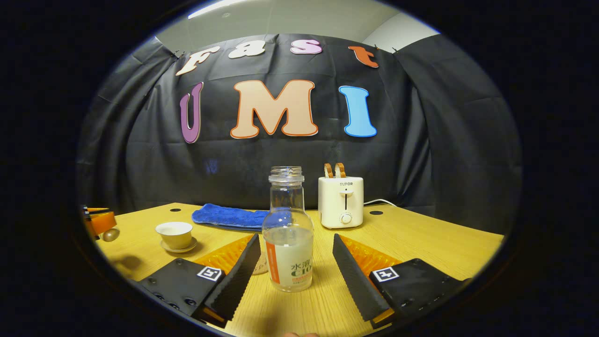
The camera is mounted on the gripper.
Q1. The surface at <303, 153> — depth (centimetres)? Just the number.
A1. 56.6

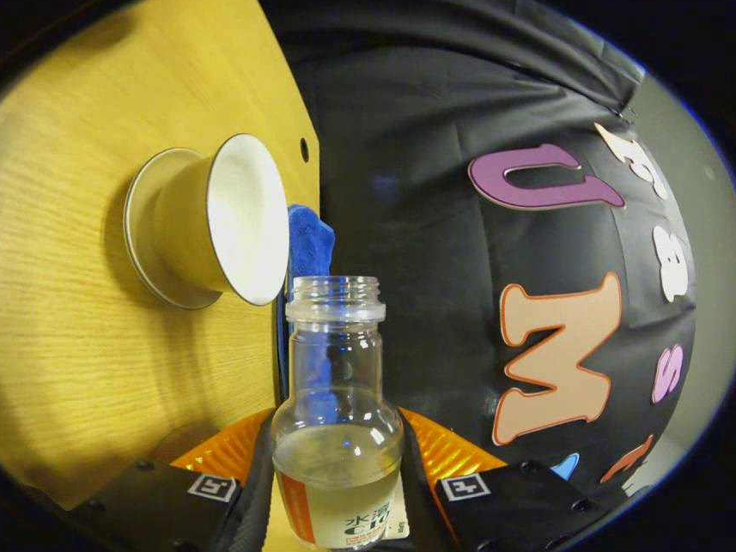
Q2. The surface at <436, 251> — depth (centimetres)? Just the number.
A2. 47.3

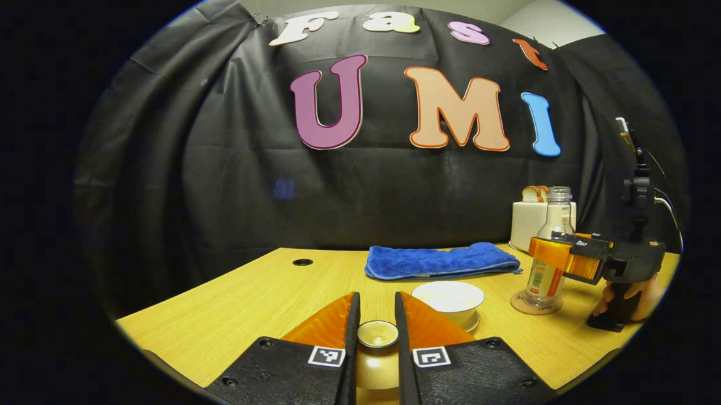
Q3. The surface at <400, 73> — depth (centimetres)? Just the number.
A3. 53.6

